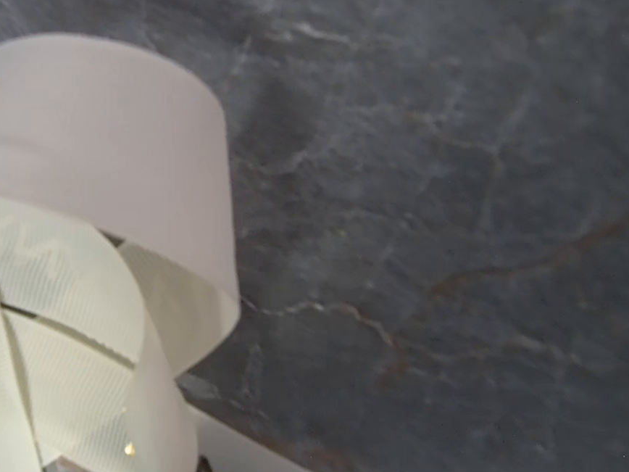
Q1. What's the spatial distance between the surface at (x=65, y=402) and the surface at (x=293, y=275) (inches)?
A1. Roughly 2.1in in a straight line.

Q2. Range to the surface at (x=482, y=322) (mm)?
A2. 95mm, roughly.

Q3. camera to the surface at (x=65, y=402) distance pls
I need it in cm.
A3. 9.2cm, roughly.

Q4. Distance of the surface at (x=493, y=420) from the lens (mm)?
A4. It's 99mm away.

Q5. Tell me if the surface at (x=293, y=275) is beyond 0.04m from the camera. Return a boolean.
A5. True

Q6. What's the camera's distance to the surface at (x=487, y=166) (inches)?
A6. It's roughly 3.5in from the lens.

